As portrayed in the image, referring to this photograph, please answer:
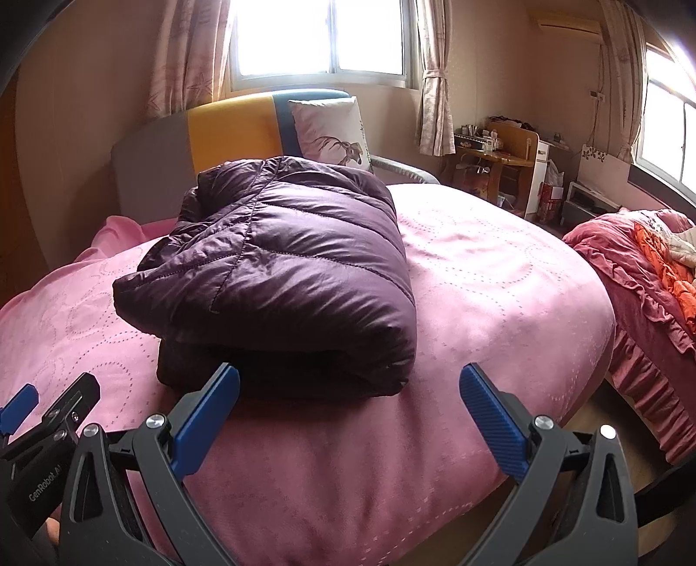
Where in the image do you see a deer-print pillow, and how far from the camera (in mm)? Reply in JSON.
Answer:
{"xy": [330, 131], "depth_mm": 919}

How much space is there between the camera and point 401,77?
128.9 centimetres

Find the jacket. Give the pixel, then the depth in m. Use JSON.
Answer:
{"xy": [282, 270], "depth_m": 0.134}

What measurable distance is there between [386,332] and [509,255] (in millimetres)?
284

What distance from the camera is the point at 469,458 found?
150mm

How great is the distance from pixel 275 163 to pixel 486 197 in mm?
1698

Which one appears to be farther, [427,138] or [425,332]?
[427,138]

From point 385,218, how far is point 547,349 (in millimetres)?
201

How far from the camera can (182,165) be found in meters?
0.801

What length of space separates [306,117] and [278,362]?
3.387 ft

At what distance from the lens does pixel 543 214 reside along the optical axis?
69.71 inches

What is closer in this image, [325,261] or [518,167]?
[325,261]

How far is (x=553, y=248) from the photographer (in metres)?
0.344

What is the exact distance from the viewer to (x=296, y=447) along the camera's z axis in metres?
0.153

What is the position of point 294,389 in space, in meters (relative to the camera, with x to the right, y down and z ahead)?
(-0.036, 0.064, 0.165)

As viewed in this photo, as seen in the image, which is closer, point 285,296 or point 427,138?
point 285,296

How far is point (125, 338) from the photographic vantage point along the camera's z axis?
0.212 meters

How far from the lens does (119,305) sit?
0.387 feet

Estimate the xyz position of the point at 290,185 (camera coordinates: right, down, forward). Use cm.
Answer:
(-5.4, -9.8, 22.8)
